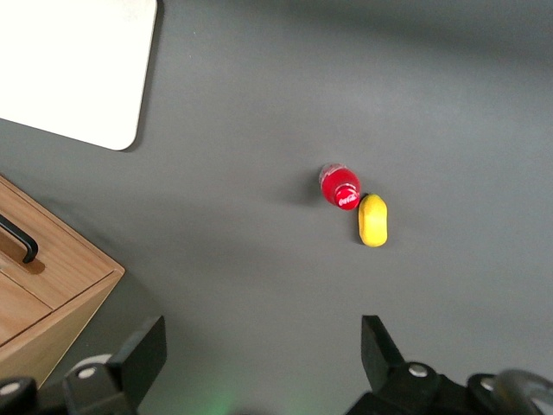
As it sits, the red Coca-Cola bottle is 178 millimetres tall.
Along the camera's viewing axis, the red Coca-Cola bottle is 389 millimetres out.
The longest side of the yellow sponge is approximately 80 millimetres.
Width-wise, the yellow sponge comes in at 41 millimetres.
